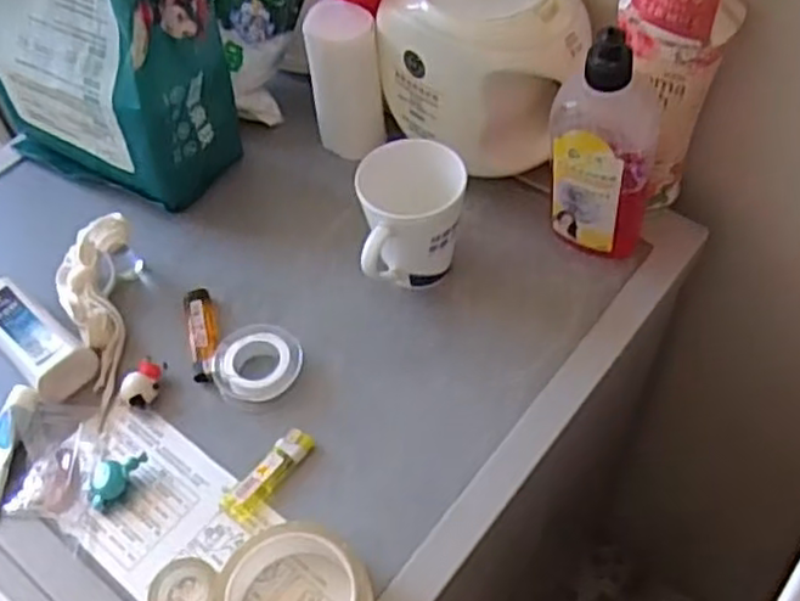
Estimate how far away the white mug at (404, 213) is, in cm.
63.8
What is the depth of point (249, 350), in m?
0.62
